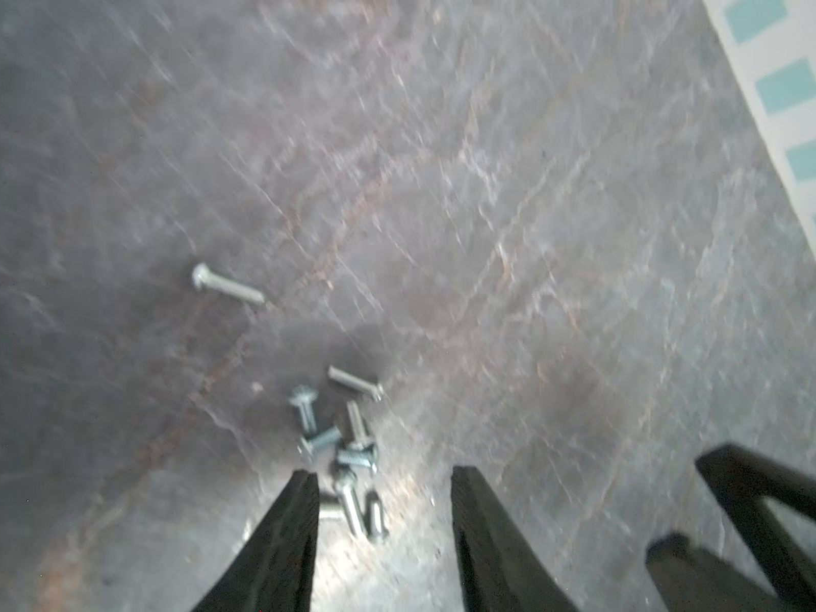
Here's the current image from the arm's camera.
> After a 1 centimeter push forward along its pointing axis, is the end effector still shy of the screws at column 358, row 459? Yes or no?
Yes.
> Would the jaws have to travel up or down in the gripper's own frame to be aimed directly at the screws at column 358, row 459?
Down.
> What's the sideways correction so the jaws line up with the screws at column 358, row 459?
Left by 0.9 centimeters.
